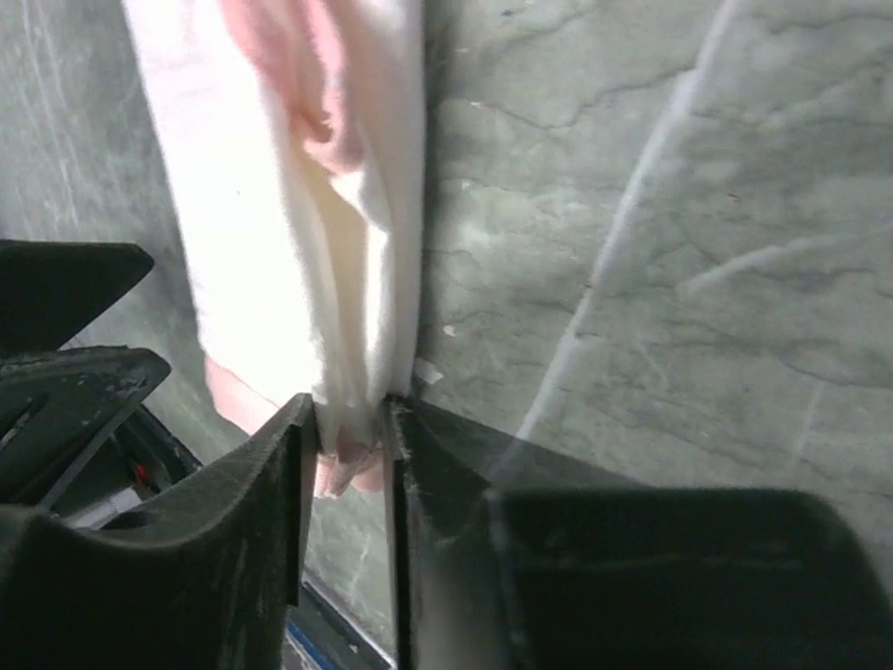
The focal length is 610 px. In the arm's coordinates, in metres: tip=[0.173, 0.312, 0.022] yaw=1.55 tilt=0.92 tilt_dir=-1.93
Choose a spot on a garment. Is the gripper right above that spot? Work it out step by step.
Garment: at (279, 77)
Going straight down, the gripper lands at: (351, 408)
Error right in the image ≈ -0.001 m
Error up in the image ≈ 0.079 m
Image right, in the arm's axes = (cos(yaw), sin(yaw)) = (cos(1.55), sin(1.55)) = (0.021, 1.000)
Image up, in the arm's axes = (-sin(yaw), cos(yaw)) = (-1.000, 0.021)
Move = error right * image right + error up * image up = -0.001 * (0.021, 1.000) + 0.079 * (-1.000, 0.021) = (-0.079, 0.001) m
Target = tip + move = (0.173, 0.312) + (-0.079, 0.001) = (0.094, 0.313) m
Length of the move = sqrt((-0.079)^2 + 0.001^2) = 0.079 m
Lined up (within 0.02 m)? 0.079 >= 0.02, so no
